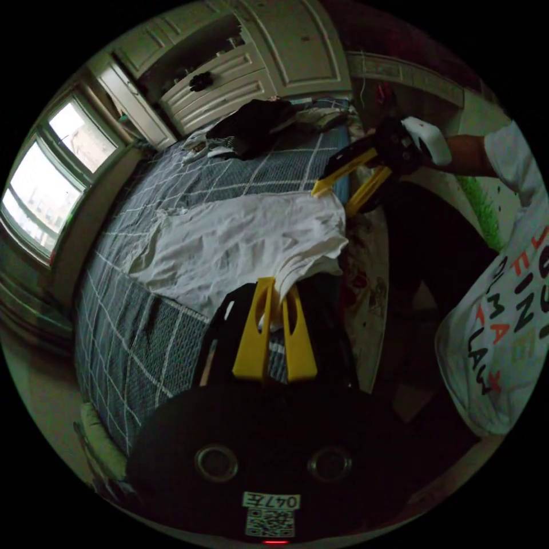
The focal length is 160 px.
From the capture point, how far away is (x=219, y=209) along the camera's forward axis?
0.381 metres

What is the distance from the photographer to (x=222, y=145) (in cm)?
49.3

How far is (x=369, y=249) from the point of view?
10.41 inches

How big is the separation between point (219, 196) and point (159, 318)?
39.6 cm

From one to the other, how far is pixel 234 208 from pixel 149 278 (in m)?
0.308

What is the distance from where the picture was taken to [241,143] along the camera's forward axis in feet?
1.459

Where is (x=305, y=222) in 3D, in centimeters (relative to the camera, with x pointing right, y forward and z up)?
(5.0, 27.2, 10.0)

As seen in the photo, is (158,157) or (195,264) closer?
(195,264)

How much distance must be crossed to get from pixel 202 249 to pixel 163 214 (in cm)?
34.8

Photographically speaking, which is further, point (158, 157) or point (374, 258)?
point (158, 157)

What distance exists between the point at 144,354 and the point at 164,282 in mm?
202

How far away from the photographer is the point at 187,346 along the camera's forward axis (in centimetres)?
28.1

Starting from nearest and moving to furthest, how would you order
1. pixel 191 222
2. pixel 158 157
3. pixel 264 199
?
pixel 264 199 → pixel 191 222 → pixel 158 157

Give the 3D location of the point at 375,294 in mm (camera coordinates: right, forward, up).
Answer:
(163, 238, -24)

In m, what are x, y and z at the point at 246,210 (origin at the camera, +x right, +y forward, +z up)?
(-0.066, 0.333, 0.151)

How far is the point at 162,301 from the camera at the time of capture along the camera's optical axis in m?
0.354

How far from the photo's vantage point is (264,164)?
0.452 metres

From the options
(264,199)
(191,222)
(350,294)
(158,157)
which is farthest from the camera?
(158,157)

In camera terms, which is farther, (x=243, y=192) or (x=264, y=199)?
(x=243, y=192)

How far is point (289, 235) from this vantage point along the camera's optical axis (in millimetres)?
276

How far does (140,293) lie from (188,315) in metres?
0.258

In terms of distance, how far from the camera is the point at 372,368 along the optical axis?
0.205 meters

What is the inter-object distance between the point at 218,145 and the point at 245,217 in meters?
0.490
